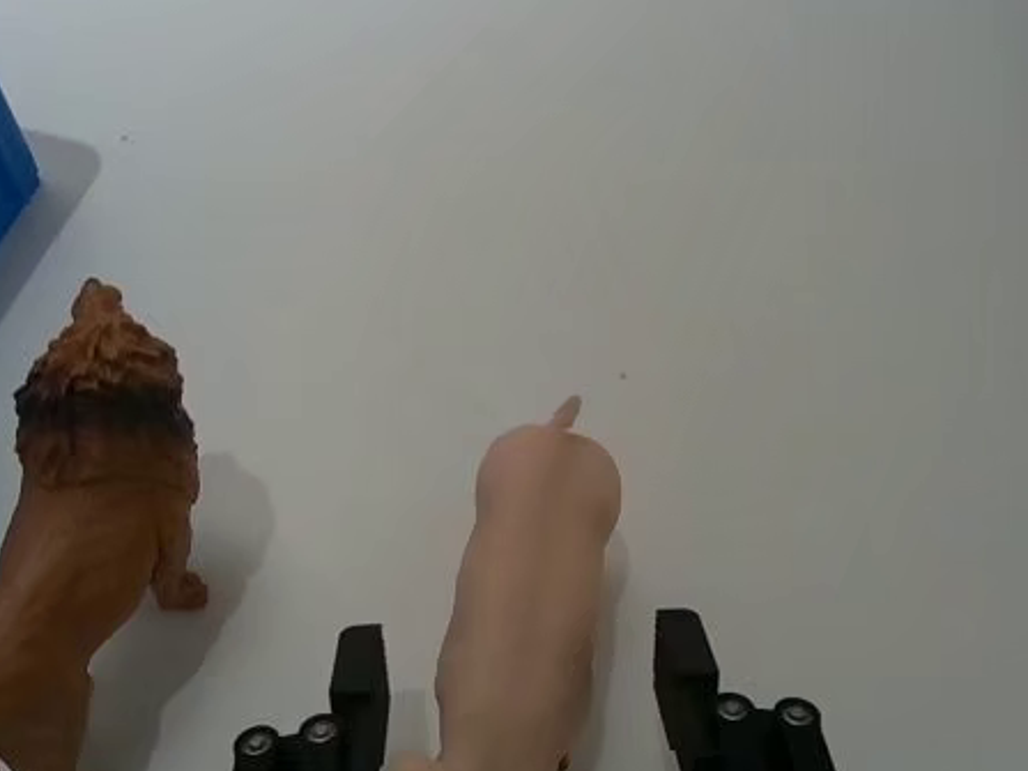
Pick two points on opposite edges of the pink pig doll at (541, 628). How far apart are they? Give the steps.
True size ≈ 2.9 cm
Endpoints: (451, 612), (598, 638)
Size in the image = √((598 - 451)² + (638 - 612)²) = 149 px
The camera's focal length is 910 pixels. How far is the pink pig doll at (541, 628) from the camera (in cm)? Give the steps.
Distance = focal length · true size / size in the image = 910 · 2.9 / 149 = 17.7 cm
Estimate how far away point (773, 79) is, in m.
0.326
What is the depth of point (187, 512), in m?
0.183
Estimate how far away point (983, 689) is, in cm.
20.1
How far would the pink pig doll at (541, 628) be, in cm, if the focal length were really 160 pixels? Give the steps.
Distance = focal length · true size / size in the image = 160 · 2.9 / 149 = 3.1 cm
